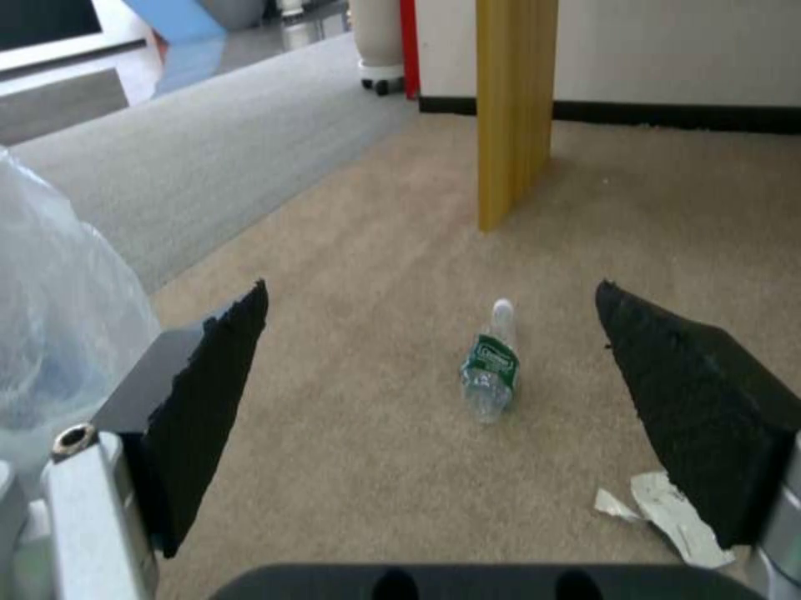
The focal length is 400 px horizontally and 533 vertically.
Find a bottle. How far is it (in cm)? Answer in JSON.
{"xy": [490, 376], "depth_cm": 49.7}
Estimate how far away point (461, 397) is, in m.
0.543
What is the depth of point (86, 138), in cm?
211.1
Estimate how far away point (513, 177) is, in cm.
89.8
